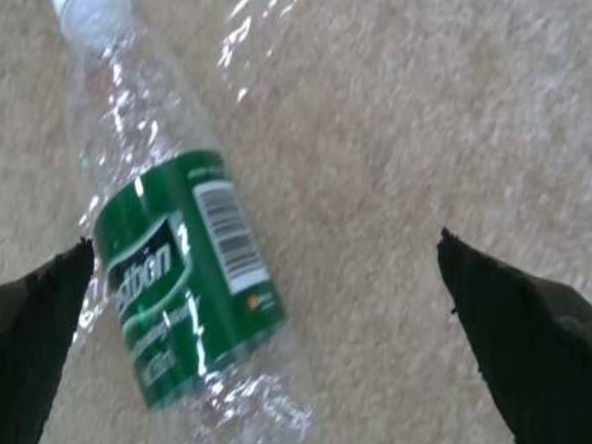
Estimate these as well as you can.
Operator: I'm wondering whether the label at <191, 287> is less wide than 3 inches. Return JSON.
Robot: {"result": true}
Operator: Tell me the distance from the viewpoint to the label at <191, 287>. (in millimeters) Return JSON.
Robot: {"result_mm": 140}
